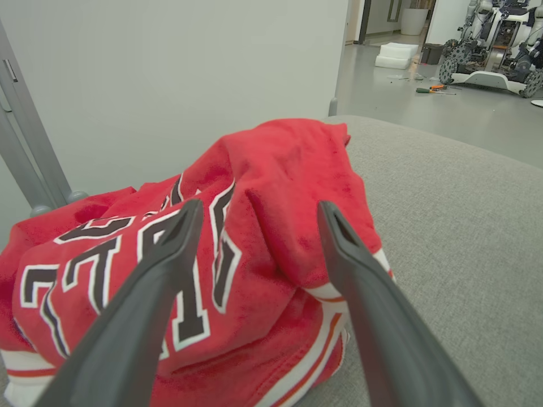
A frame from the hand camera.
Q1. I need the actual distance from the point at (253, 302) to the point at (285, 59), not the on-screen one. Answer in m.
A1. approximately 0.848m

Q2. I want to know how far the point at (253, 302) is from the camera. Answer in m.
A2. approximately 0.111m

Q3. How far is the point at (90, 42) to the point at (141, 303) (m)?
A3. approximately 0.579m

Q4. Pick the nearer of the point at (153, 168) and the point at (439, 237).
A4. the point at (439, 237)

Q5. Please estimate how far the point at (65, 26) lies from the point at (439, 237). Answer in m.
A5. approximately 0.628m

